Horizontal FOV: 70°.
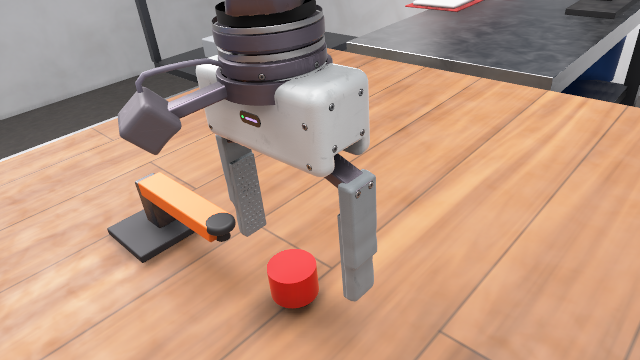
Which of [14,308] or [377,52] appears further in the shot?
[377,52]

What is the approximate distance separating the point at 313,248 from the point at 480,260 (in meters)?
0.167

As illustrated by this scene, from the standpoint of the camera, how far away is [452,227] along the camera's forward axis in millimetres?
491

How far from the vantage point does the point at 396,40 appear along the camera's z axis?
1.343 meters

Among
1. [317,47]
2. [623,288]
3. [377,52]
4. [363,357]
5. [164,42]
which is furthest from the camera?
[164,42]

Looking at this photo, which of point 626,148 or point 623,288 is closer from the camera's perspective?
point 623,288

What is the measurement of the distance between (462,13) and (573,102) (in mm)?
936

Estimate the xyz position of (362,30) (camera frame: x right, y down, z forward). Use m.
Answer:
(0.363, -1.277, 3.897)

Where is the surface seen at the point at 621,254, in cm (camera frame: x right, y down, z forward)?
(28.9, 7.1, 43.8)

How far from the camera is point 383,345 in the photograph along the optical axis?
37.2 cm

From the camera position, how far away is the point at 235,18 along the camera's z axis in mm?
235

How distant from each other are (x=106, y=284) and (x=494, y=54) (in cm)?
106.1

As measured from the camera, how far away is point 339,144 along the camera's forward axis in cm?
25.1

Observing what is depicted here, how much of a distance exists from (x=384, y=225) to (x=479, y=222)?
10.2 centimetres

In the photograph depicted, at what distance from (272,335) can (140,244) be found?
195 millimetres

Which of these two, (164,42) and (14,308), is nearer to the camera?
(14,308)

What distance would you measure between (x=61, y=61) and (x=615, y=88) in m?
3.489

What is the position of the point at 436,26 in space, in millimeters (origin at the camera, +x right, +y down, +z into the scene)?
(367, -484, 1438)

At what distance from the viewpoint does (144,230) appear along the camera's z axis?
0.513 m

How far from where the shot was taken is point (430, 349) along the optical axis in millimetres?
365

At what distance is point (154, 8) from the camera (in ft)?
12.174

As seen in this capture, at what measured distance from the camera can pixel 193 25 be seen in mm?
4010

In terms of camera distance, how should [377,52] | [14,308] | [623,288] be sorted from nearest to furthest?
[623,288], [14,308], [377,52]
